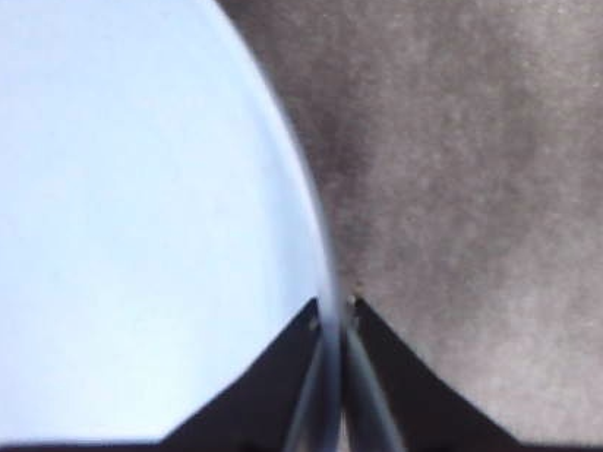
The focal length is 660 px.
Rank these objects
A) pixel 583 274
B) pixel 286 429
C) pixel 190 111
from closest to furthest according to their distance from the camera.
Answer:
pixel 286 429 < pixel 190 111 < pixel 583 274

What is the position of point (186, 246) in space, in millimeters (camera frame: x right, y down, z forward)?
(-28, 5, 164)

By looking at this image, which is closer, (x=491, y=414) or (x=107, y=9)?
(x=107, y=9)

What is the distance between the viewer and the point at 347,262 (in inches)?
8.12

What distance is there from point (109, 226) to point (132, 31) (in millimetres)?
52

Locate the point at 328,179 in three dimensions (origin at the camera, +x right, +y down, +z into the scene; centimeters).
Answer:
(0.9, -1.5, 20.8)

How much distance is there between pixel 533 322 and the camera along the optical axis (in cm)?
18.3

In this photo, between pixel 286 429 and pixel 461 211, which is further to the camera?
pixel 461 211

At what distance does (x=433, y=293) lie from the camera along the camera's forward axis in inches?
7.68

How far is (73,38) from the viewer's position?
0.535 ft

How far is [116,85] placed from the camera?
0.16m

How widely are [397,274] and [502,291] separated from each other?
0.03 m

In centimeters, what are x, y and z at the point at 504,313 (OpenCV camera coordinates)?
(5.8, 2.5, 18.7)

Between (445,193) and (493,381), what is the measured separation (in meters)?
0.06

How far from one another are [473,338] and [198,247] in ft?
0.28

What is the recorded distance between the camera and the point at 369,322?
0.12 meters

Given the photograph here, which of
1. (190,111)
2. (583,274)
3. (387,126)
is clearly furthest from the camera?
(387,126)

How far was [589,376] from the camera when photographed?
0.18 meters

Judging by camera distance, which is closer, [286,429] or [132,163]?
[286,429]

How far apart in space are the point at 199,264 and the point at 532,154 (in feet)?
0.32

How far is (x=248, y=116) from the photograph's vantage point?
0.14 meters

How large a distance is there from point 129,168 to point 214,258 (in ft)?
0.11

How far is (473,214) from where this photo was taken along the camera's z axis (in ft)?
0.62
